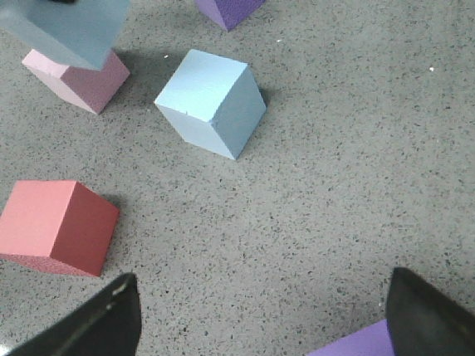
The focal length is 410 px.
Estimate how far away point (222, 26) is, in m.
0.442
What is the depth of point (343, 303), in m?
0.289
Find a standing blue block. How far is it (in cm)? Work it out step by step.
Location: (212, 101)
Edge pixels: (172, 76), (256, 126)
Span in the image = √((256 − 172)² + (126 − 76)²) = 98 px
True span ≈ 8.3 cm
Distance from the camera = focal length × true span ÷ span in the image = 410 × 8.3 ÷ 98 = 34.7 cm
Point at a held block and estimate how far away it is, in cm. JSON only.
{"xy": [71, 25], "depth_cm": 29.4}
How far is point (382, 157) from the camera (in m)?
0.329
